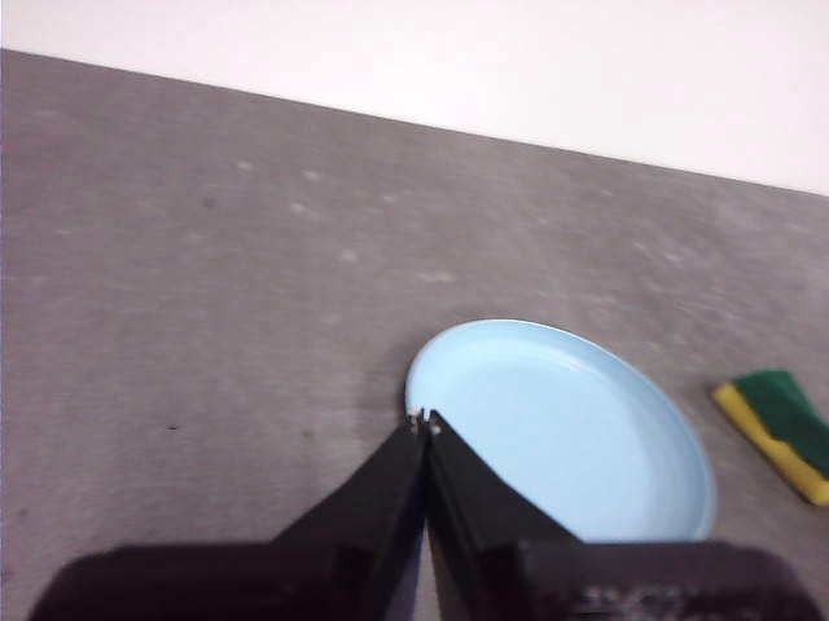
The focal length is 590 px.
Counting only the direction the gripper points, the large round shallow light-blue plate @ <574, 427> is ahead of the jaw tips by 252 millimetres.
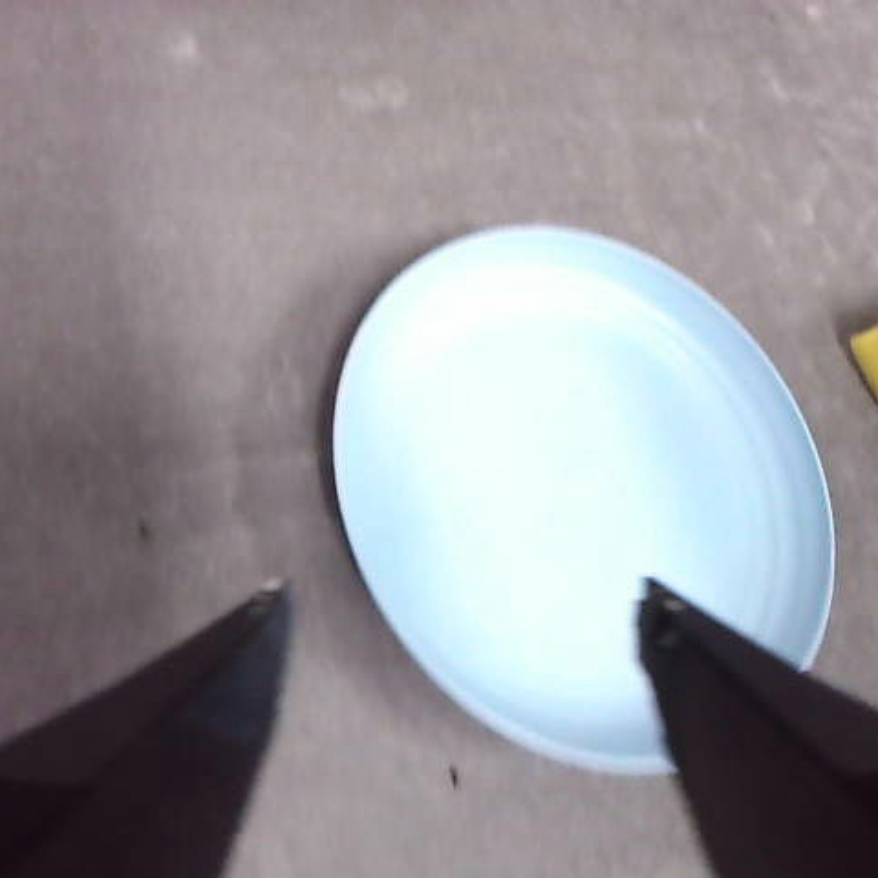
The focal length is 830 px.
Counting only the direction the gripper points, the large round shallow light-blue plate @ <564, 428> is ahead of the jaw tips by 209 millimetres.
